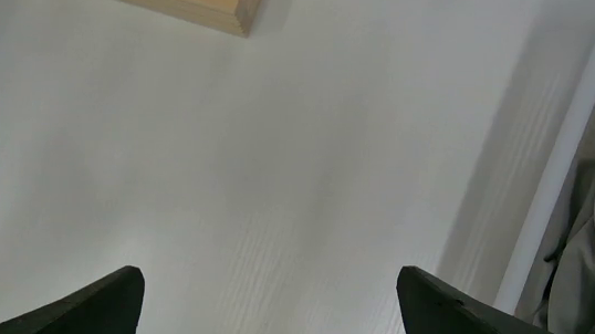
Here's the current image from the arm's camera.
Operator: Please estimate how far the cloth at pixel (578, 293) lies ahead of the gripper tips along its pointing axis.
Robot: around 64 millimeters
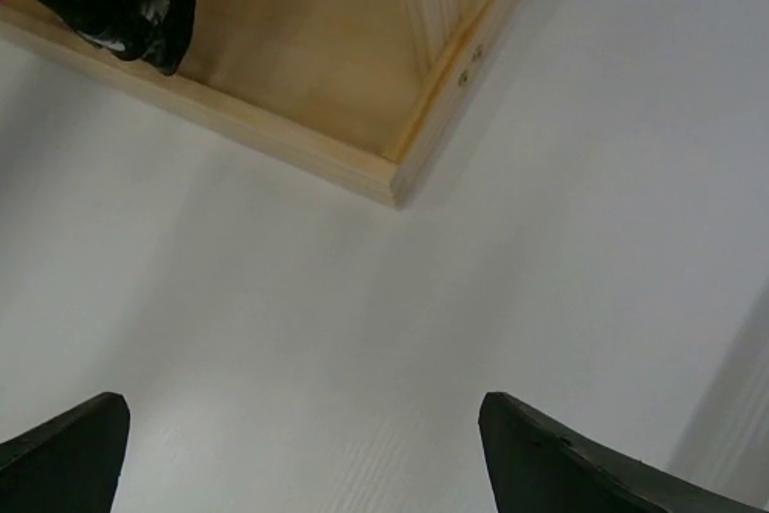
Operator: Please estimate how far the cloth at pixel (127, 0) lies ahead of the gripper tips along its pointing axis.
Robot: around 360 millimeters
